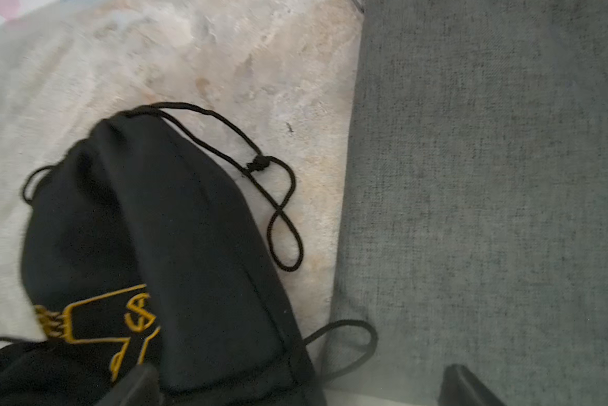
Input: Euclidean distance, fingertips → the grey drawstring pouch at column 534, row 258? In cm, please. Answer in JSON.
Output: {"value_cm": 15.5}
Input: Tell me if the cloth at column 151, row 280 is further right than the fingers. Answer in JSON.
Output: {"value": false}
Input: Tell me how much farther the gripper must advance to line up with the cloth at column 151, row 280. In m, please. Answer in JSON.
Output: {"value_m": 0.059}
